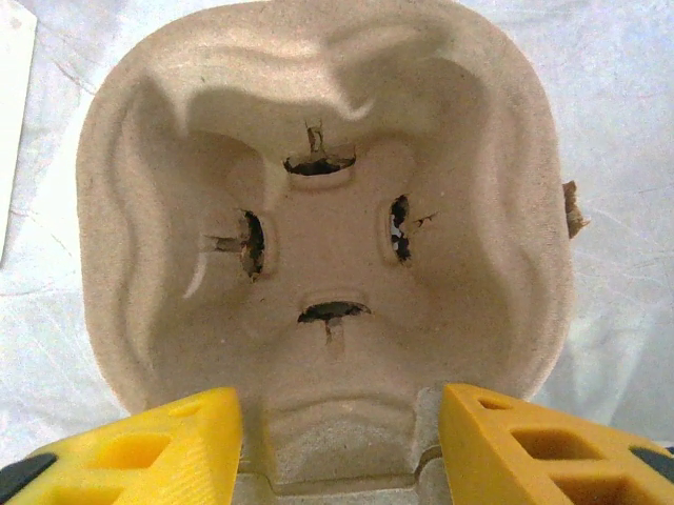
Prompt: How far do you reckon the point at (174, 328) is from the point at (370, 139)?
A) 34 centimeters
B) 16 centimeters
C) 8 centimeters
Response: C

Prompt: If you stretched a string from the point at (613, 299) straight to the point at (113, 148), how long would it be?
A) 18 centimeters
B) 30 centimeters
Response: A

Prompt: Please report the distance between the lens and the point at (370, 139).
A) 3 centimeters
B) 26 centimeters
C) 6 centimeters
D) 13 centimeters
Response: D

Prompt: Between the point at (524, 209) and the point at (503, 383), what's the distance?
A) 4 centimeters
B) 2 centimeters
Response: A

